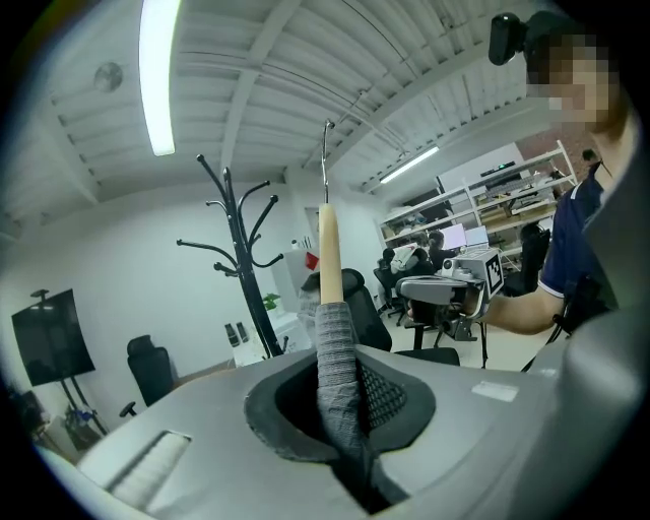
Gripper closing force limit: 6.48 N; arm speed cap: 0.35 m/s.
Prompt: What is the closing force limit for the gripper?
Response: 6.48 N

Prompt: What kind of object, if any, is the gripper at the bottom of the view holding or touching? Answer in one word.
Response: Stick

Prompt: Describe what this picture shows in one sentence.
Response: A fisheye view of a white-walled office shows a grey gripper with a wooden-handled metal hook upright in front of it, a black coat stand and a screen on the left, and a person in a dark blue shirt holding a device on the right.

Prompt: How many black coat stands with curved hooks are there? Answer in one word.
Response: One

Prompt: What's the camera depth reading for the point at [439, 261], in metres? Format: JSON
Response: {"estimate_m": 1.53}

